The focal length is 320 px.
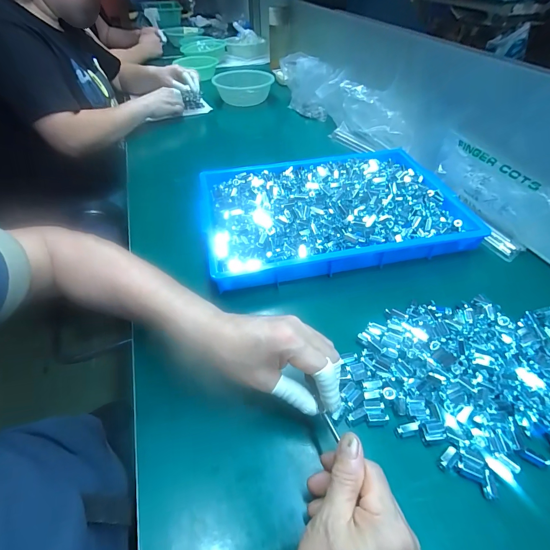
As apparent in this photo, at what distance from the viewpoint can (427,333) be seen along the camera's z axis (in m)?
0.38

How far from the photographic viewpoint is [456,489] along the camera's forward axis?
0.29 metres

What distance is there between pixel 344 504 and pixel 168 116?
3.201 ft

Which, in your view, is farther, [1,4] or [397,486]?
[1,4]

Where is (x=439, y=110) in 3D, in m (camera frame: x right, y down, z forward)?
(0.311, -0.311, 0.598)

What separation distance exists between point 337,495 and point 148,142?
99.0cm

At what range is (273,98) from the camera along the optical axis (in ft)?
3.33

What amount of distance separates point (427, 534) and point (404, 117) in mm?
688

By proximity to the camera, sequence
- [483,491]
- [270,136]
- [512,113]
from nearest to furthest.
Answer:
[483,491] → [512,113] → [270,136]

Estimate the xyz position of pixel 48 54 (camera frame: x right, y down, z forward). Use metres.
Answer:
(-0.500, -0.487, 0.698)

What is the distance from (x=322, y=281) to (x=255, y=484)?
0.911 feet

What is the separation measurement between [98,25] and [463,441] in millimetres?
1890

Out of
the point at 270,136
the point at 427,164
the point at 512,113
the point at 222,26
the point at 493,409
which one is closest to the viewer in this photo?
the point at 493,409

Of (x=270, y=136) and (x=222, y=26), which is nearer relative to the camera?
(x=270, y=136)

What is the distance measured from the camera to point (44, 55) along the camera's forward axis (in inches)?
27.16

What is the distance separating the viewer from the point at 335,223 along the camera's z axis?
477 millimetres

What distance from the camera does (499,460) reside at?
0.29 m

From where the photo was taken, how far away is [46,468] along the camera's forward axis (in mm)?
328

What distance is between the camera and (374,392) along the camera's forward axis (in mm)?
342

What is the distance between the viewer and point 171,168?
1.02 m

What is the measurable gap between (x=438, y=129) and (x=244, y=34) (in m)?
1.09

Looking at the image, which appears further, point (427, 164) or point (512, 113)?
point (427, 164)

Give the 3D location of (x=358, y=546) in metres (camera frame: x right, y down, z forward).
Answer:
(0.054, 0.176, 0.204)
